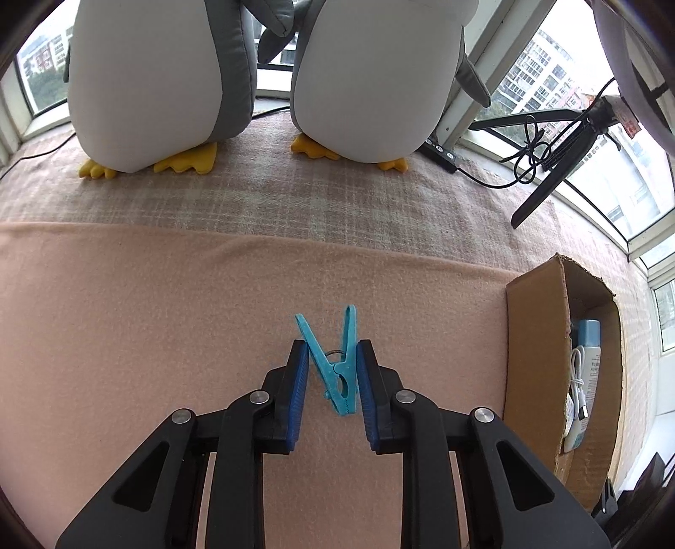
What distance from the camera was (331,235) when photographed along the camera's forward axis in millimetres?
166

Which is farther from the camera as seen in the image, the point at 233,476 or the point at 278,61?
the point at 278,61

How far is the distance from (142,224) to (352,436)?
187 millimetres

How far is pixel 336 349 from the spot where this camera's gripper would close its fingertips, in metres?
0.009

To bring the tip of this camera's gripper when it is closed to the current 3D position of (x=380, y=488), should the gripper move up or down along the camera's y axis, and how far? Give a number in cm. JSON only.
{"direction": "down", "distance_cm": 8.4}

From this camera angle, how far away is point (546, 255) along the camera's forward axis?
22.3cm

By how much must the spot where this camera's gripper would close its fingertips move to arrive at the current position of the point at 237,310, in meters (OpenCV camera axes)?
(-0.051, -0.019, 0.004)

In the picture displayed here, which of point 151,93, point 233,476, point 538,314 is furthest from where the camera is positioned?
point 538,314

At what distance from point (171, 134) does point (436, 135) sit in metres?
0.251

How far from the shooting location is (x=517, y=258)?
0.670 ft

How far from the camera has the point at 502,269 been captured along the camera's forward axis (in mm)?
189

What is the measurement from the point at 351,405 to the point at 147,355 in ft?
0.371

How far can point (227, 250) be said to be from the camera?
0.475 feet

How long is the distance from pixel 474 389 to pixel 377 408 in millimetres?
113

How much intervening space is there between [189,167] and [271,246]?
0.309ft

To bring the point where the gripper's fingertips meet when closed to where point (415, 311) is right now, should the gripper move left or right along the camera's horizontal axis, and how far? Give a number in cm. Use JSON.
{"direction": "right", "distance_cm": 5.3}

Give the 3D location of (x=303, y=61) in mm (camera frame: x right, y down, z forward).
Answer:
(-19, -142, 123)

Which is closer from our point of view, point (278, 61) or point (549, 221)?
point (278, 61)

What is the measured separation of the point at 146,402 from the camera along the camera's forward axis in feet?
0.340

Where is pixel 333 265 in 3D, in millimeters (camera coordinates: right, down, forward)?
(0, -10, 156)

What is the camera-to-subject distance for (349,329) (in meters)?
0.123

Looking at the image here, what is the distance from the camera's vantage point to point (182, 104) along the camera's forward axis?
0.116m

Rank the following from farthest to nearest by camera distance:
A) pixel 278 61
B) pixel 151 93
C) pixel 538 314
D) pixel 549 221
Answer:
pixel 549 221
pixel 278 61
pixel 538 314
pixel 151 93

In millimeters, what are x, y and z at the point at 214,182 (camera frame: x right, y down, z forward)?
(-84, -71, 162)

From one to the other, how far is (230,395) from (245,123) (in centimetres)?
18.2

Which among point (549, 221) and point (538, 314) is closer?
point (538, 314)

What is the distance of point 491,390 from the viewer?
0.149 meters
